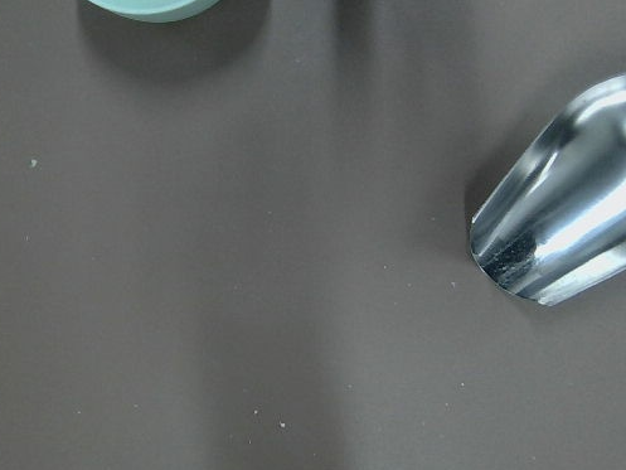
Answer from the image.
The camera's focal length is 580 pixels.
Quick sanity check: the surface at 396,131 more than 20 cm out from the camera?
[a] No [b] Yes
b
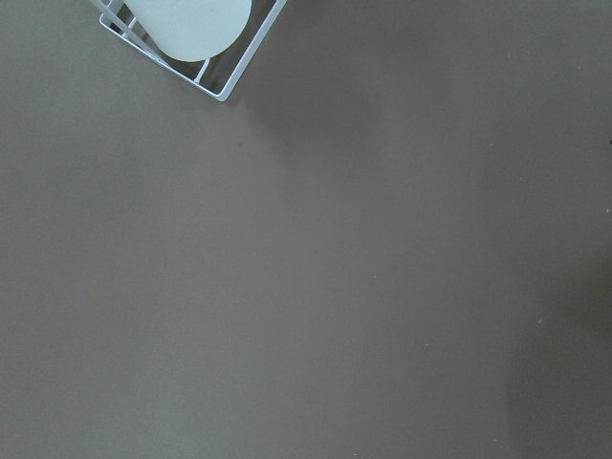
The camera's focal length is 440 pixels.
Quick sanity check: the surface at 3,141 more than 20 cm out from the camera?
[a] No [b] Yes
b
